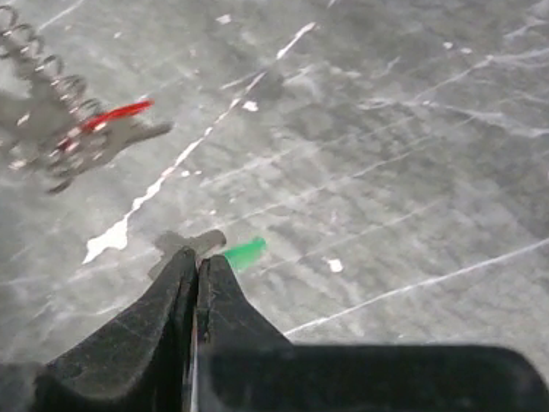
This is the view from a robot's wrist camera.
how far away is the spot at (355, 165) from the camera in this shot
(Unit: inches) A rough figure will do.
approximately 14 in

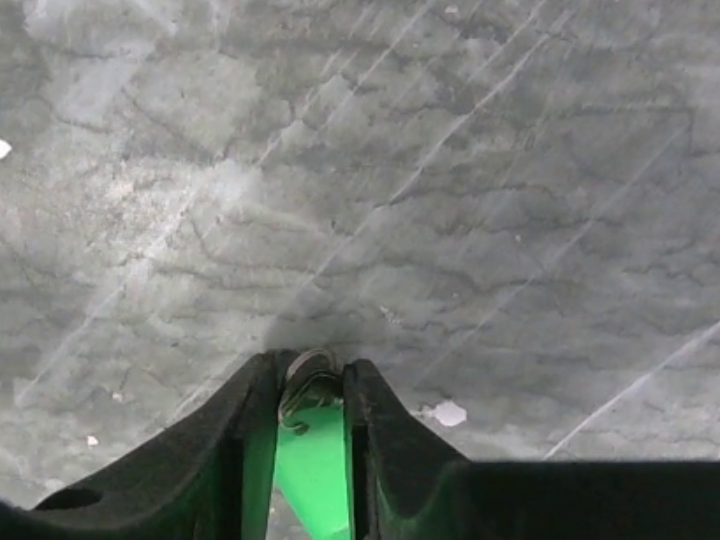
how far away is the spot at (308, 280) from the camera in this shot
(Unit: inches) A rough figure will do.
approximately 6 in

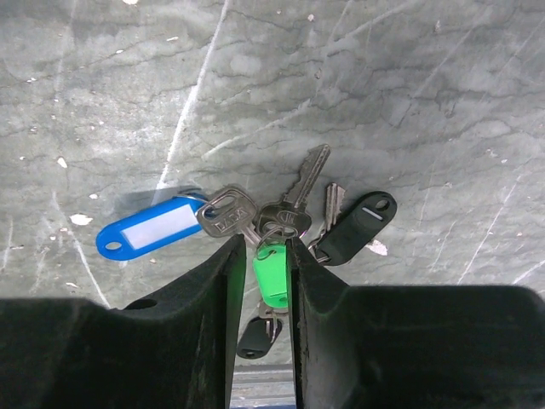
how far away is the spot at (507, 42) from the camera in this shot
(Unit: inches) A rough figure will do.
approximately 5 in

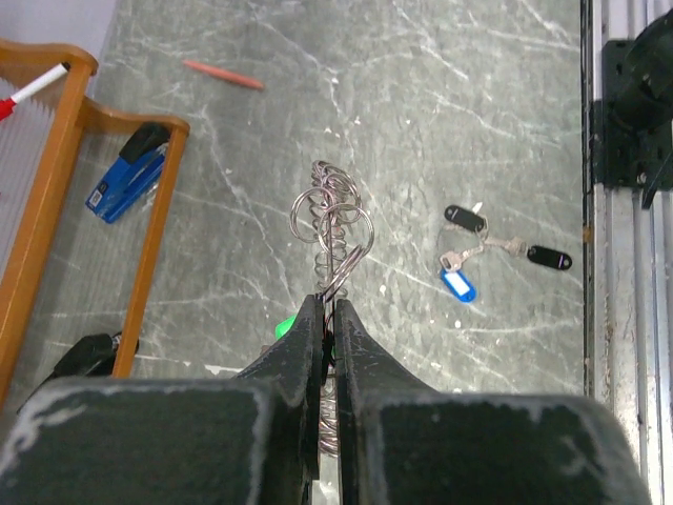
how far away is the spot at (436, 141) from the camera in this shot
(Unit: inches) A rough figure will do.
approximately 21 in

